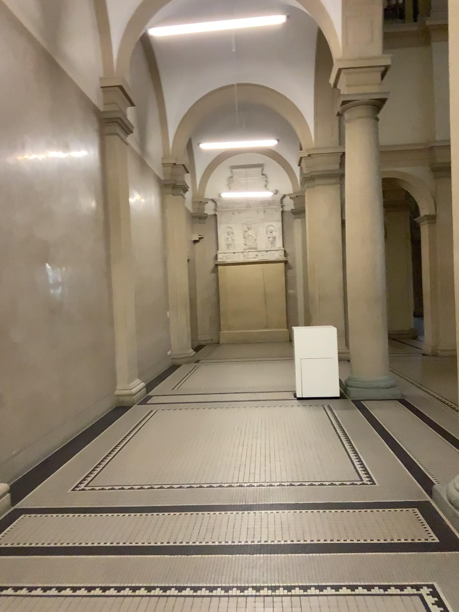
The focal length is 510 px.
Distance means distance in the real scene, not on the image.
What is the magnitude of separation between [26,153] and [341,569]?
4305 mm

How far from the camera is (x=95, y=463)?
180 inches

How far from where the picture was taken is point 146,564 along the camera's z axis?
2869 millimetres

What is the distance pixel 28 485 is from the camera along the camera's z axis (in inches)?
163

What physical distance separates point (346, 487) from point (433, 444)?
1.26 m

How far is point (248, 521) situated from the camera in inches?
132

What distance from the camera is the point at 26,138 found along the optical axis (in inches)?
188

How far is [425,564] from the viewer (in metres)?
2.75

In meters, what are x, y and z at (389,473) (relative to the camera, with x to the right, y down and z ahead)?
(1.26, 1.34, 4.04)

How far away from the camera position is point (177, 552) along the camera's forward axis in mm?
2990

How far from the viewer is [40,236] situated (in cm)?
495

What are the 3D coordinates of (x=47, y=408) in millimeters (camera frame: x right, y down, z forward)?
(-1749, 1002, 4887)

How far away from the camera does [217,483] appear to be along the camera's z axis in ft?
13.3

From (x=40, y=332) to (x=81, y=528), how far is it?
83.6 inches

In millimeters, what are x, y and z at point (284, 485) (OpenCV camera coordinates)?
(416, 1396, 3932)
